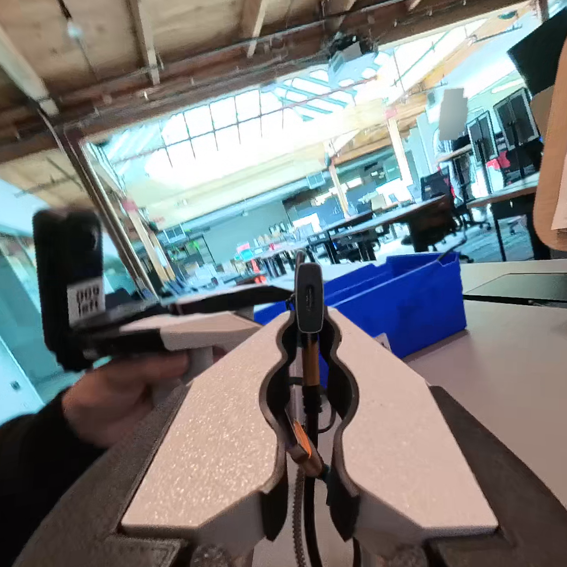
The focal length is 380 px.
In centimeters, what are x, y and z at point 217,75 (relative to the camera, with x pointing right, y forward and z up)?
(-79.2, 543.3, 250.3)

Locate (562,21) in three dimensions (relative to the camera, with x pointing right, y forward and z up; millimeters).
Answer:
(1061, 1560, 953)

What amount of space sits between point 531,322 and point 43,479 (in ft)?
1.711

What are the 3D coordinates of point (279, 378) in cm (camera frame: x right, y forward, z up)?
(-0.1, 9.9, -2.7)

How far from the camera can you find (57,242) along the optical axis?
280mm

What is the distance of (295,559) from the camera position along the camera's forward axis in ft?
0.732

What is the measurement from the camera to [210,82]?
17.884 ft

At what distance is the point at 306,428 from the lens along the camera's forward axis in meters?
0.135

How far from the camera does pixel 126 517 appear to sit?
61 mm

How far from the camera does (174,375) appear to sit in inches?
10.15

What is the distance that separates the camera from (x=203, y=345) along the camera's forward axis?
23.4 centimetres

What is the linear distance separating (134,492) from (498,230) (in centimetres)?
327.9

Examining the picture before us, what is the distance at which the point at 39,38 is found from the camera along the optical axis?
4200 mm

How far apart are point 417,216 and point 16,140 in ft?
15.221

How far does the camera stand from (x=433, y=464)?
6.7 cm
